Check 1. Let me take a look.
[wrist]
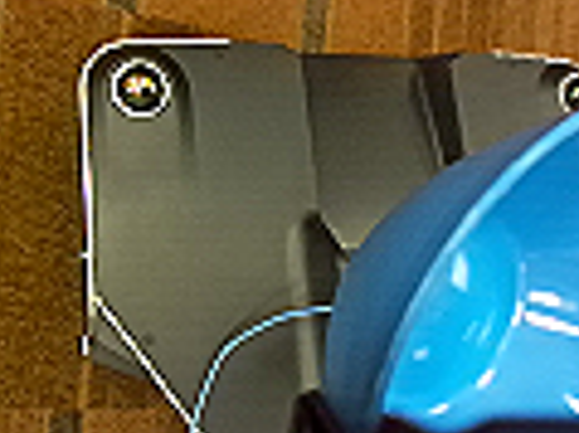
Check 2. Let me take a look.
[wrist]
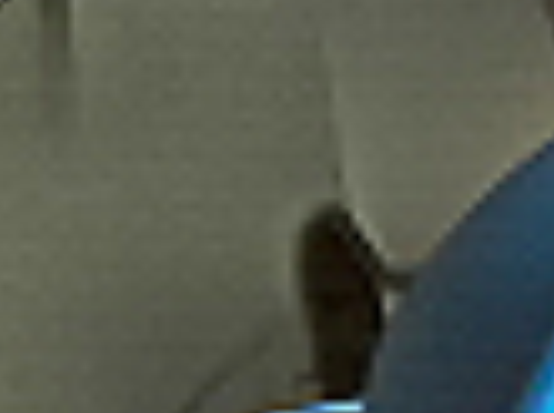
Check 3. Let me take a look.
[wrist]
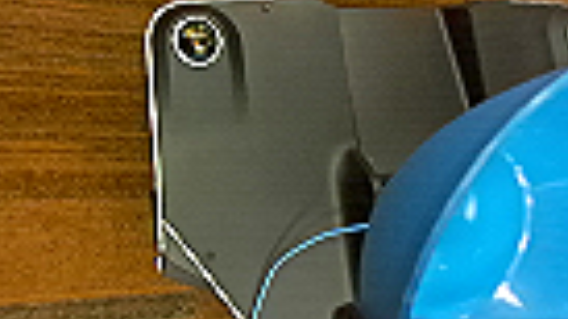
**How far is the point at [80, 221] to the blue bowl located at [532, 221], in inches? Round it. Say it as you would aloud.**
Twenty-seven inches.

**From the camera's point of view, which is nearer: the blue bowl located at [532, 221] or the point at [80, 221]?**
The blue bowl located at [532, 221].

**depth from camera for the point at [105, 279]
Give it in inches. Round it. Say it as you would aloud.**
Twenty-six inches.

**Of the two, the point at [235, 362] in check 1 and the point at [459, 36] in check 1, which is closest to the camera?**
The point at [235, 362] in check 1.

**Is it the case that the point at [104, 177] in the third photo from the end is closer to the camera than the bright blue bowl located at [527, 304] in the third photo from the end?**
No.

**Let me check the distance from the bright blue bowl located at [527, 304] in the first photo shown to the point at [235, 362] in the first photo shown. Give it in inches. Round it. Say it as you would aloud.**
Eleven inches.

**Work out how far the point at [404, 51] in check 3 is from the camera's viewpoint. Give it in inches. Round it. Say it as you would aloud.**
Twenty-one inches.

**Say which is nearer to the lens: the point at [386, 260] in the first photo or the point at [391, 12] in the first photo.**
The point at [386, 260] in the first photo.

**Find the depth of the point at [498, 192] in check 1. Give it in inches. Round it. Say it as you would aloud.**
Four inches.

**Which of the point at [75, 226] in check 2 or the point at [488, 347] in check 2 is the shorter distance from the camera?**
The point at [488, 347] in check 2.

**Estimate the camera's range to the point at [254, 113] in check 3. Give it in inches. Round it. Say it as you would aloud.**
Seventeen inches.

